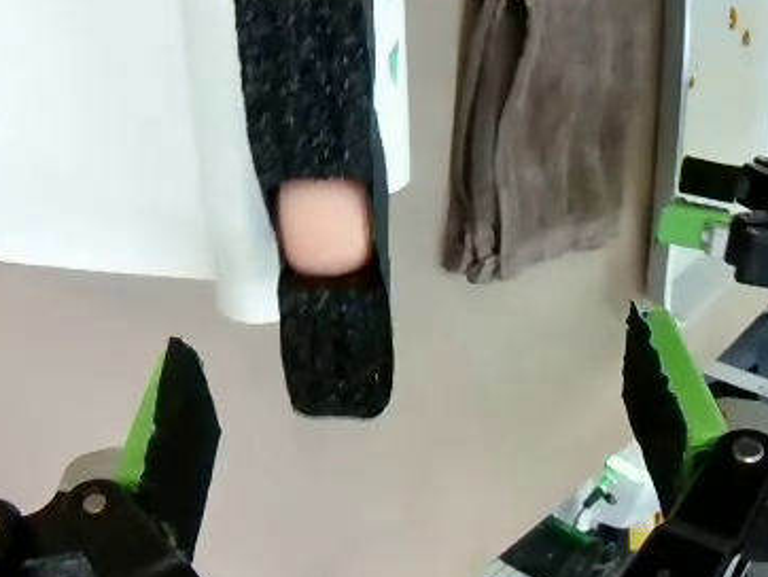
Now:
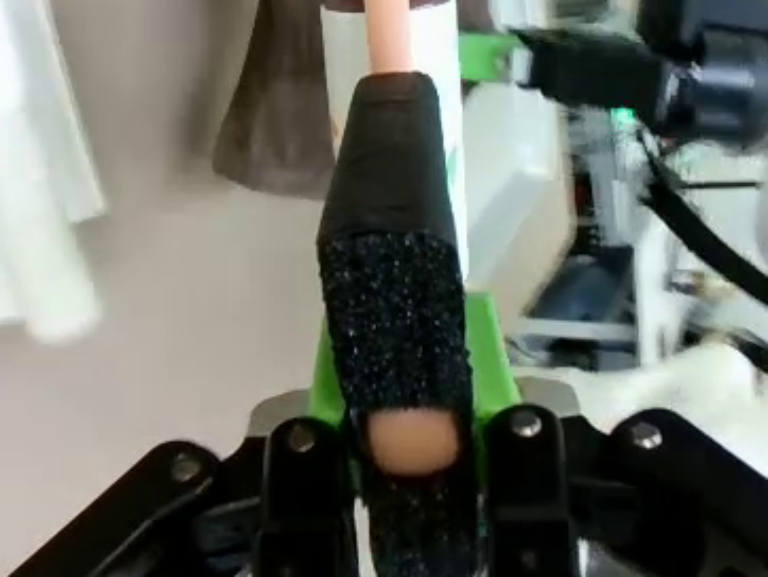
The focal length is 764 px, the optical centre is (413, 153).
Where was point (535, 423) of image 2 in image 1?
on the gripper
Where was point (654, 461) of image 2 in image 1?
on the gripper
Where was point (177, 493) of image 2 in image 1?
on the gripper
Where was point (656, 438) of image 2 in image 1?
on the gripper
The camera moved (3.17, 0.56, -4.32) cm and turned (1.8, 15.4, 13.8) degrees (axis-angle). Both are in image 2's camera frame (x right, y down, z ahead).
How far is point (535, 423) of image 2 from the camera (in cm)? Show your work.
Match in image 1: it moves with the camera, so can't triangulate
Depth by eye ≈ 10.5 cm
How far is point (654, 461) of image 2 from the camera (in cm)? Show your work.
Match in image 1: it moves with the camera, so can't triangulate
Depth by eye ≈ 9.8 cm
